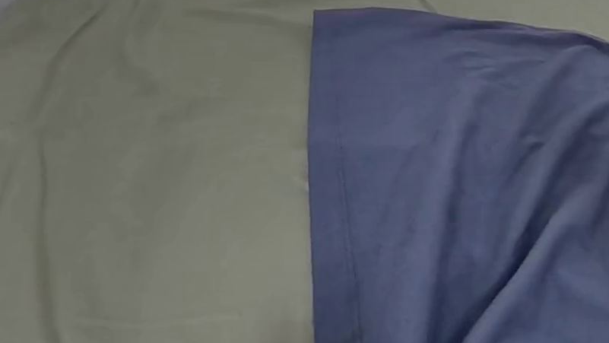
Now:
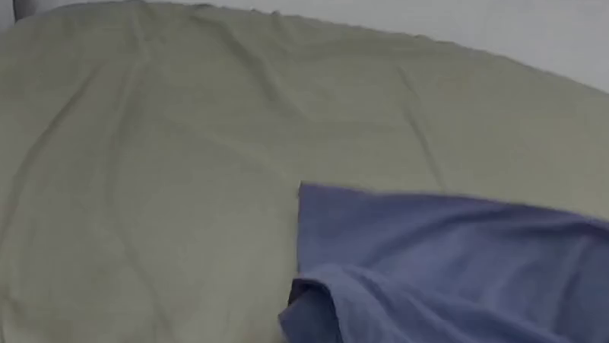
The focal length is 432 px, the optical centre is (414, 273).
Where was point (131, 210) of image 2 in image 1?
[158, 58]
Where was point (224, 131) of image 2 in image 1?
[236, 6]
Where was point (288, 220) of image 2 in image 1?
[303, 44]
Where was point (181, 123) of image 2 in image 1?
[195, 8]
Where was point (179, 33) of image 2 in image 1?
out of view
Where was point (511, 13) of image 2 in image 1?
out of view
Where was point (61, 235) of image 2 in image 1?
[93, 85]
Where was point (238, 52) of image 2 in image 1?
out of view
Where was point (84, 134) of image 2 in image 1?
[106, 30]
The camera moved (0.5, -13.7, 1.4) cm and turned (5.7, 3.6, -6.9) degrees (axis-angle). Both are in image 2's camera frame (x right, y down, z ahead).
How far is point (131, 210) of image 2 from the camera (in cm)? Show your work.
In image 1: (158, 58)
Lens distortion: too large to triangulate
Depth ≈ 30.2 cm
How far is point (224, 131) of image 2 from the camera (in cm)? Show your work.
In image 1: (236, 6)
Lens distortion: too large to triangulate
Depth ≈ 40.5 cm
